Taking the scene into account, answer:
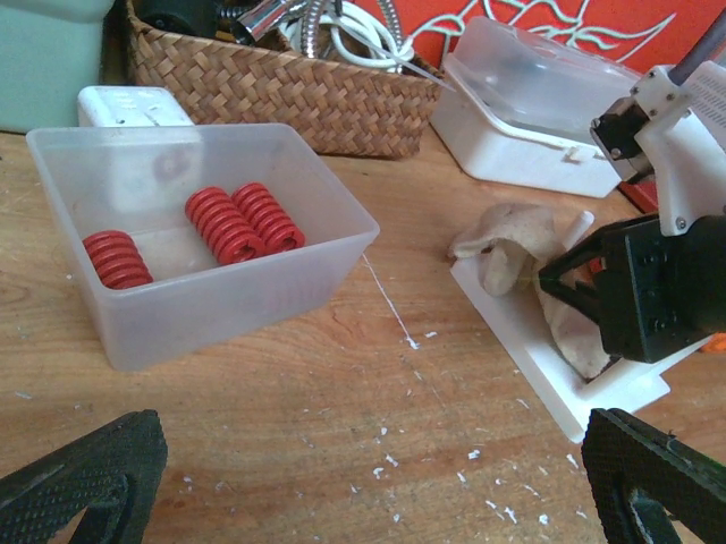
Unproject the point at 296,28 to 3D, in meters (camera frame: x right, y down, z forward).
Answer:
(-0.061, -0.205, 0.362)

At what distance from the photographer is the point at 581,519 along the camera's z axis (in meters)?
0.252

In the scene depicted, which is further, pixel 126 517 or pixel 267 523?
pixel 267 523

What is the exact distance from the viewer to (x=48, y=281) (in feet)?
0.759

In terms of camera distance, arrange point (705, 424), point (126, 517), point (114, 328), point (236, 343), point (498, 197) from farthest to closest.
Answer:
point (498, 197) > point (705, 424) > point (236, 343) > point (114, 328) > point (126, 517)

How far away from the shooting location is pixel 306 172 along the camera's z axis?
0.281 m

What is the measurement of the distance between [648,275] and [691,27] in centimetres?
67.6

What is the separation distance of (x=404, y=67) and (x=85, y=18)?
254 millimetres

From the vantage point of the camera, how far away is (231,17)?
340mm

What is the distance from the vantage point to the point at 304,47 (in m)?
0.352

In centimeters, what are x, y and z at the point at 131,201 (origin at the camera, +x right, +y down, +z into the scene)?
(-13.9, -4.4, 25.4)

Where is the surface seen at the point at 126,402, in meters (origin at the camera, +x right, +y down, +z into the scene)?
(-0.114, 0.059, 0.205)

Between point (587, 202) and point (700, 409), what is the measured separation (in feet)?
0.997

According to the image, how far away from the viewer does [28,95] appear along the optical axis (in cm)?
26.9

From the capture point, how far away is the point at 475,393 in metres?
0.288

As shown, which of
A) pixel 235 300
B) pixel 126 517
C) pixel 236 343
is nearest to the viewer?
pixel 126 517

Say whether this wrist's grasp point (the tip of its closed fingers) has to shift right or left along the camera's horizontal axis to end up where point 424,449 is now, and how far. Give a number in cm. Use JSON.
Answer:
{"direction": "right", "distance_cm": 2.9}

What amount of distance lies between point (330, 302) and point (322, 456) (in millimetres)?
104

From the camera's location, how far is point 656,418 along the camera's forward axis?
1.107 feet

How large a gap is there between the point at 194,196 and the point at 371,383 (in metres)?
0.159

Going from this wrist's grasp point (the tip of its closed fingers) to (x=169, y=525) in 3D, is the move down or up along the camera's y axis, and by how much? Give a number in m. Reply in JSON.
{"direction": "down", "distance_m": 0.068}

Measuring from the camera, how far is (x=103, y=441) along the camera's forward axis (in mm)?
76

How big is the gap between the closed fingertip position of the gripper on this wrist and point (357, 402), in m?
0.160

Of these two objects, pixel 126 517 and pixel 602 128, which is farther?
pixel 602 128

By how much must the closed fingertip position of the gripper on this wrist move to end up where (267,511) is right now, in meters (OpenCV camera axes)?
(-0.047, 0.071, 0.100)

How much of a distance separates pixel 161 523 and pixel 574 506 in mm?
222

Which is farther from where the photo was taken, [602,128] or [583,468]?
[583,468]
